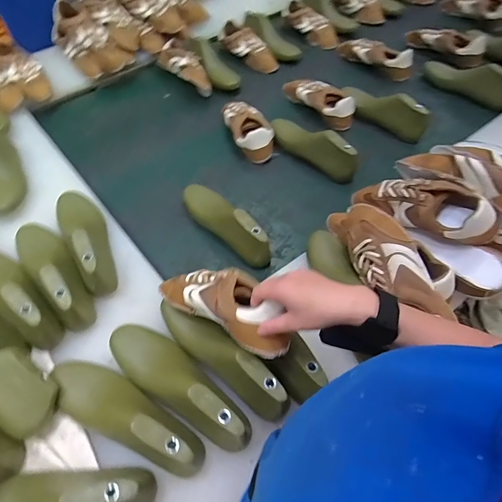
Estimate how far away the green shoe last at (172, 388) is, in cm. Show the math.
Opposite edges: (115, 329), (248, 443)
True span ≈ 25.0 cm
Span in the image = √((248 - 115)² + (443 - 329)²) = 175 px
Focal length ≈ 370 px
Depth = focal length × true span / span in the image = 370 × 25.0 / 175 = 52.9 cm
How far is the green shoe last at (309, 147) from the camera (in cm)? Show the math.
Opposite edges: (273, 119), (356, 171)
True span ≈ 23.0 cm
Span in the image = √((356 - 273)² + (171 - 119)²) = 98 px
Depth = focal length × true span / span in the image = 370 × 23.0 / 98 = 86.8 cm
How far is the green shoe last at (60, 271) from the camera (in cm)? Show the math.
Opposite edges: (26, 224), (84, 329)
True span ≈ 20.9 cm
Span in the image = √((84 - 26)² + (329 - 224)²) = 120 px
Depth = focal length × true span / span in the image = 370 × 20.9 / 120 = 64.4 cm
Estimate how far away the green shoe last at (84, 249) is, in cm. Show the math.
Opposite edges: (66, 191), (114, 292)
True span ≈ 20.6 cm
Span in the image = √((114 - 66)² + (292 - 191)²) = 112 px
Depth = focal length × true span / span in the image = 370 × 20.6 / 112 = 68.1 cm
